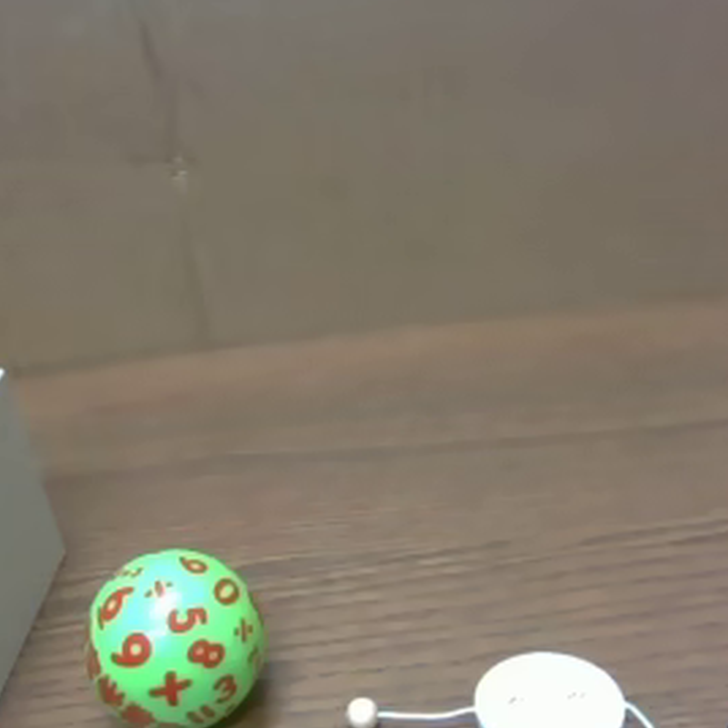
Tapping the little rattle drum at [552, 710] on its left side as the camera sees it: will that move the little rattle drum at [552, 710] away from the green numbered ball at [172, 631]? yes
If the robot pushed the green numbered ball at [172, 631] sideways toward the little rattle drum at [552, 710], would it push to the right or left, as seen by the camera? right
